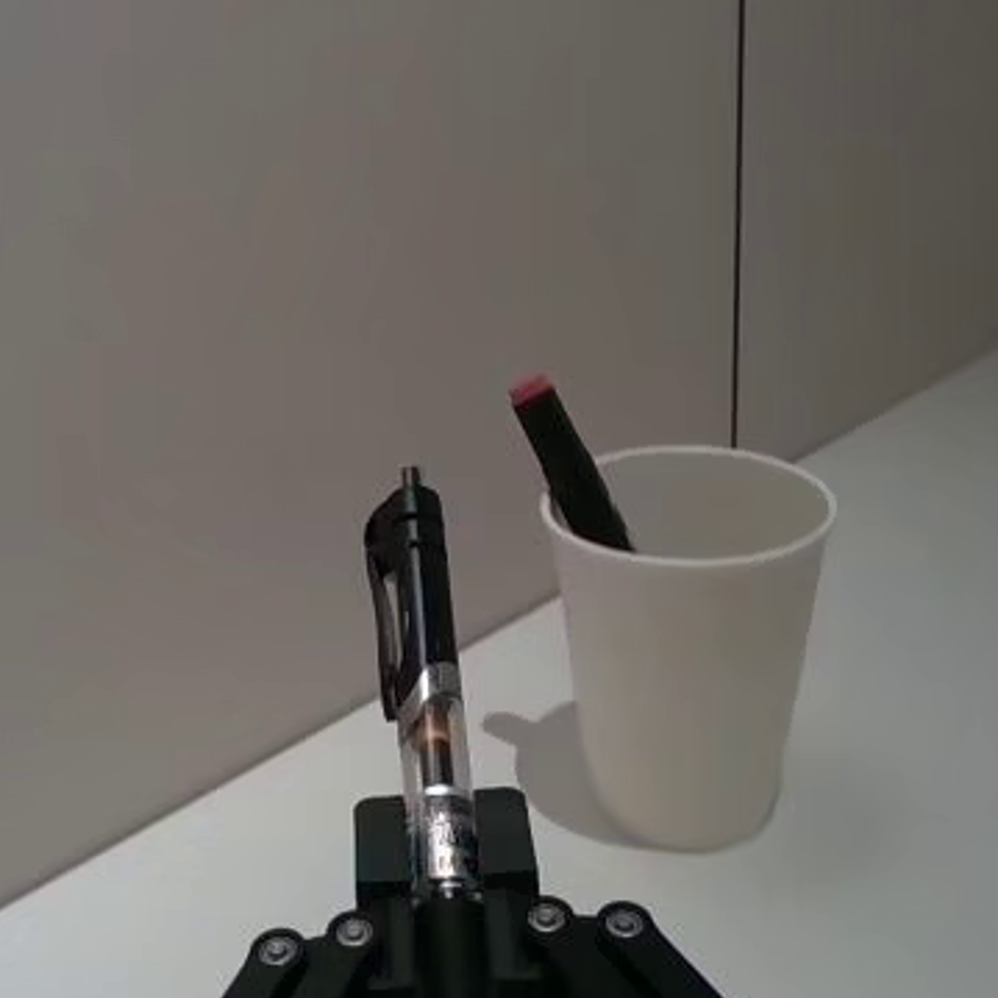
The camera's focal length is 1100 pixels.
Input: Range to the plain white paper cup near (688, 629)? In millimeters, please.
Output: 313 mm
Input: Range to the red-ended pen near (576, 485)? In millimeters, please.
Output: 347 mm
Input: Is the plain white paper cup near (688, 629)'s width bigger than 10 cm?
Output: Nope
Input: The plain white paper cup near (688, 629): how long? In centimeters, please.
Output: 13.0 cm
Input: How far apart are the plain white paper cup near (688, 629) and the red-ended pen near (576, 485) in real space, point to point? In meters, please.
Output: 0.059 m
